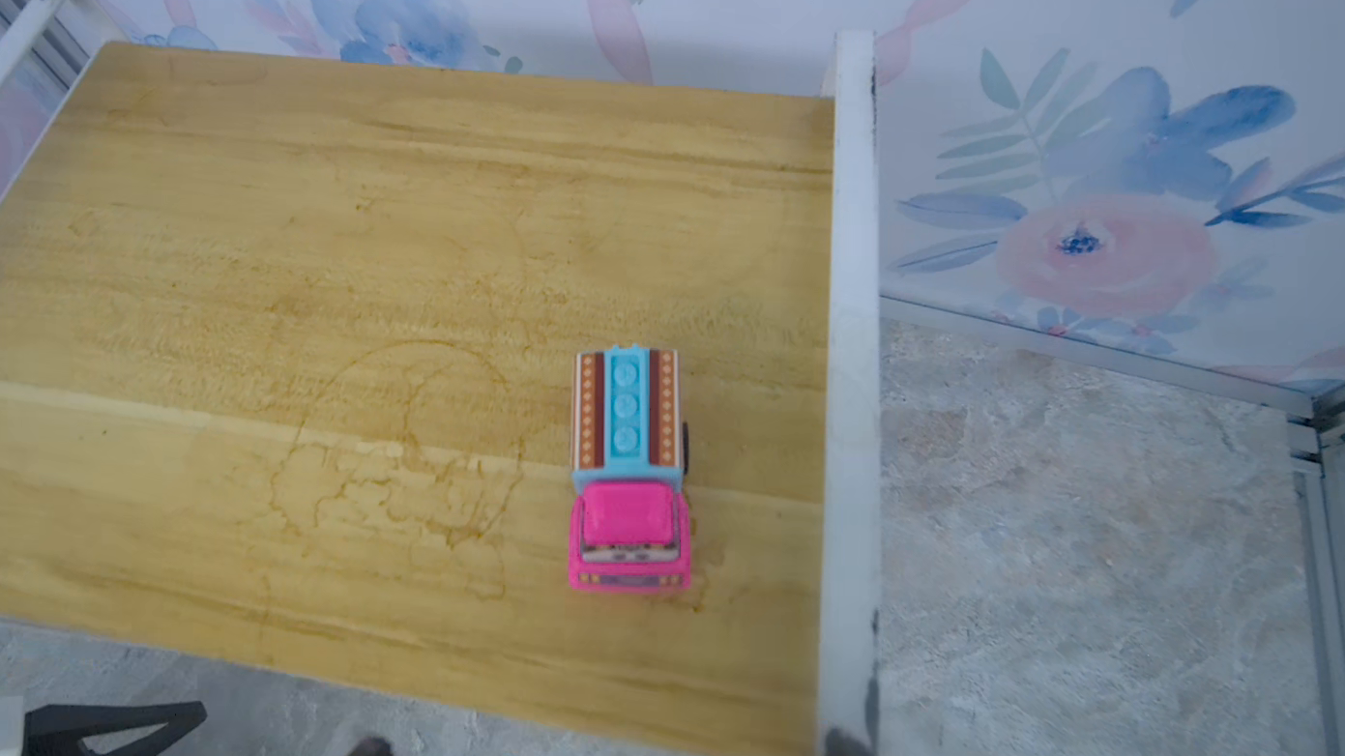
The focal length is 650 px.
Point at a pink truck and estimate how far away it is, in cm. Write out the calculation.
Position in the image: (628, 537)
Edge pixels: (573, 468), (687, 468)
Span in pixels = 687 - 573 = 114 px
Real span ≈ 2.5 cm
Distance = focal length × real span / span in pixels = 650 × 2.5 / 114 = 14.3 cm
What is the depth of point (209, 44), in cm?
60.2
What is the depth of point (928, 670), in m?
0.458
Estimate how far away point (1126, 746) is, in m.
0.433
